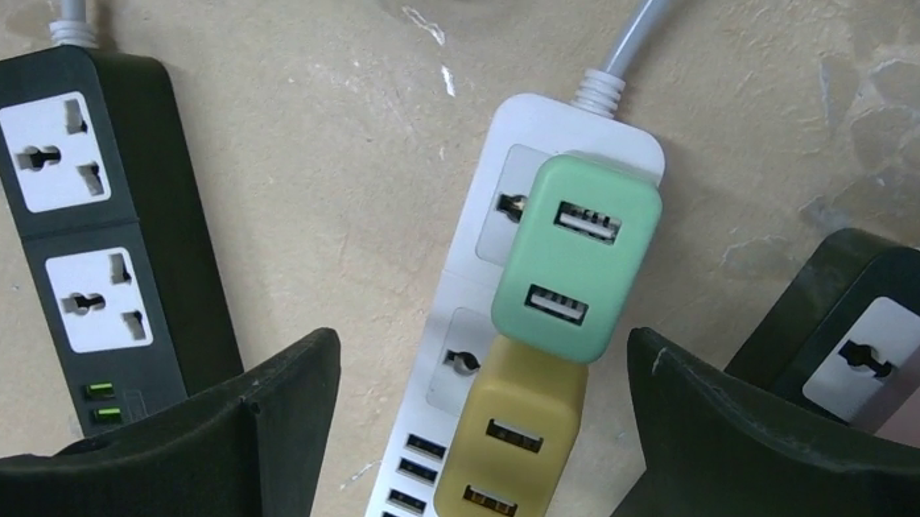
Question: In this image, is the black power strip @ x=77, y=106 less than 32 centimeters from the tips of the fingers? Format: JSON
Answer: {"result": true}

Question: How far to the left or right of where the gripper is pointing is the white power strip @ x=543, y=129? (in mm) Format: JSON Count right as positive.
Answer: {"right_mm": 16}

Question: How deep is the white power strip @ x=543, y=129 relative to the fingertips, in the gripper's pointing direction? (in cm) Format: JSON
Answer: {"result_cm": 4.6}

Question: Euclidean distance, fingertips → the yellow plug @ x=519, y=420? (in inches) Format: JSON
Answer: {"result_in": 1.2}

